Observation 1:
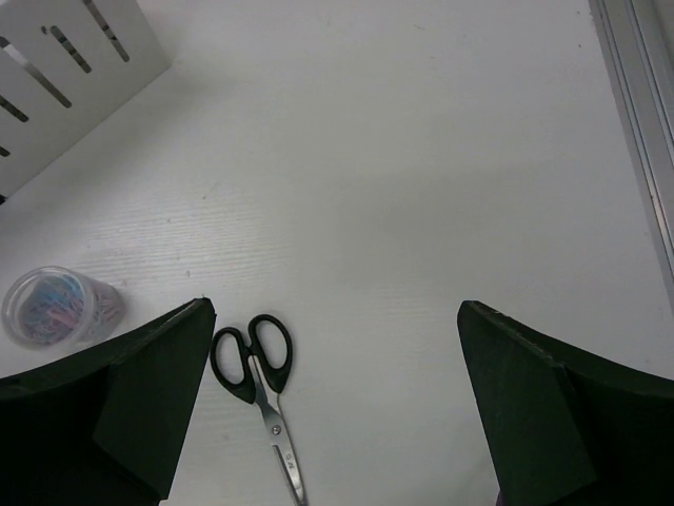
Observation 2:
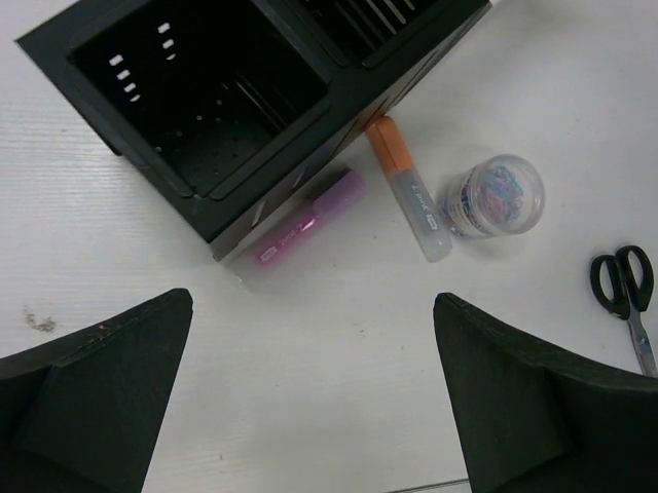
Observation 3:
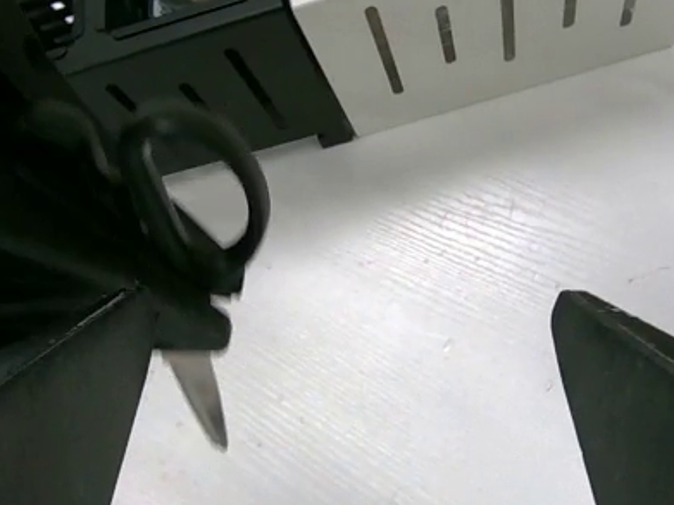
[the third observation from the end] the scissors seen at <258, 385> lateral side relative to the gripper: left
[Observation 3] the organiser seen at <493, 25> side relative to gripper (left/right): right
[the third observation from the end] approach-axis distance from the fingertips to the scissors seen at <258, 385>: 0.048 m
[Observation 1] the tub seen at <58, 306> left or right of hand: left
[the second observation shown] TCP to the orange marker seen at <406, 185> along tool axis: 0.156 m
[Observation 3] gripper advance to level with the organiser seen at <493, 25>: 0.204 m
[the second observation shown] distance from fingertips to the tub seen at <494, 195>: 0.202 m
